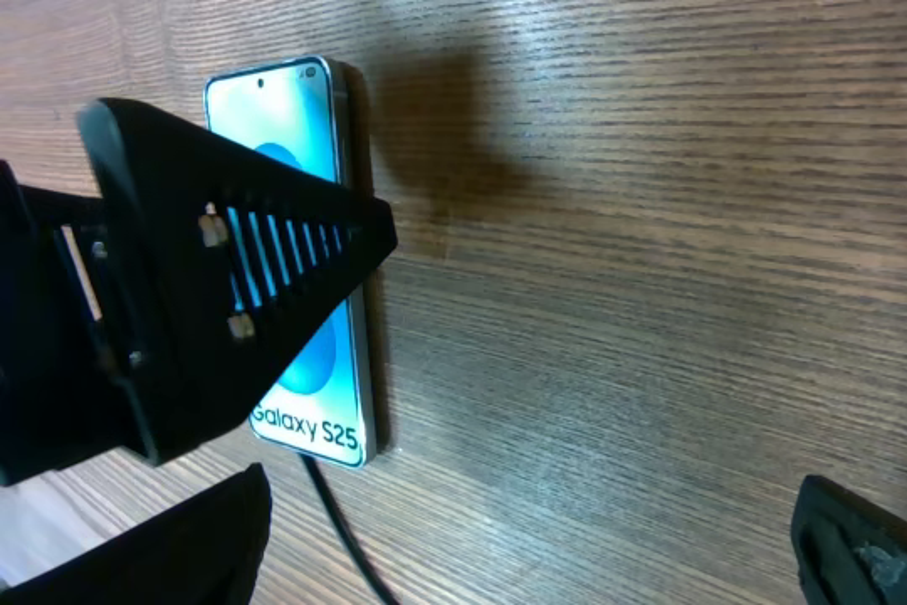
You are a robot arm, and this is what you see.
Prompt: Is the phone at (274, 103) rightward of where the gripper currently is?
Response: No.

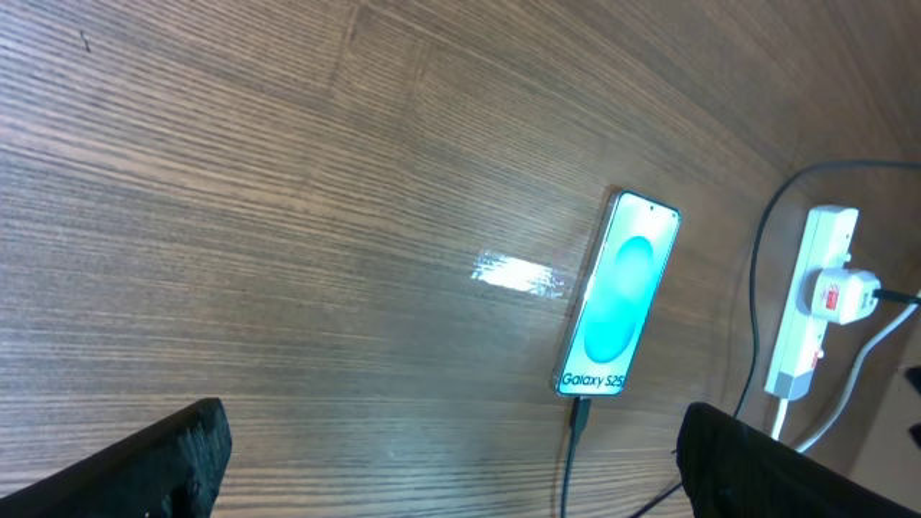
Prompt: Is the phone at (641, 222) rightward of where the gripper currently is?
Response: Yes.

